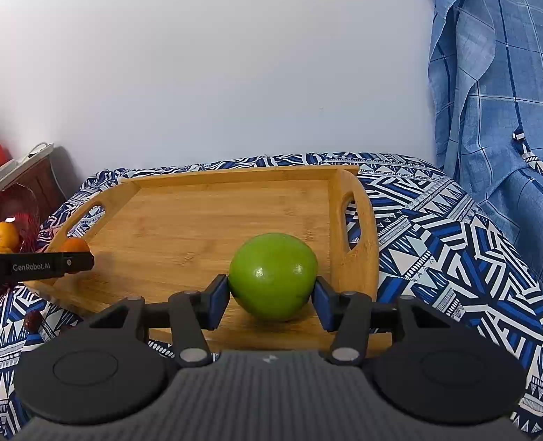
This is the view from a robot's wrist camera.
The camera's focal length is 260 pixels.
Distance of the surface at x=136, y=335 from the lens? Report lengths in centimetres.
6.3 cm
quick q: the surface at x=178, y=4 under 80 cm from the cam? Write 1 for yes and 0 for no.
1
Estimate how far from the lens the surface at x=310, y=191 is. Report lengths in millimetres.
317 mm
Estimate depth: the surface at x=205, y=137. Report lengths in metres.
0.523 m
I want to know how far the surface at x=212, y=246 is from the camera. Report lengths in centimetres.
25.0 cm
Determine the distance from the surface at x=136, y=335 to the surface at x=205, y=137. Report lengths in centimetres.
51.5 cm
